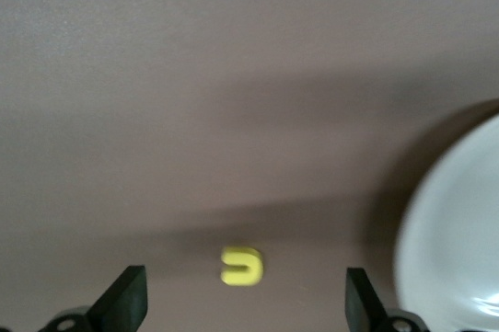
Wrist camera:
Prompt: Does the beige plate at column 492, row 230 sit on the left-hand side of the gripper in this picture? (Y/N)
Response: N

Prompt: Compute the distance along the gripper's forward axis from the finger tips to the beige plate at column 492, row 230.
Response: 6.7 cm

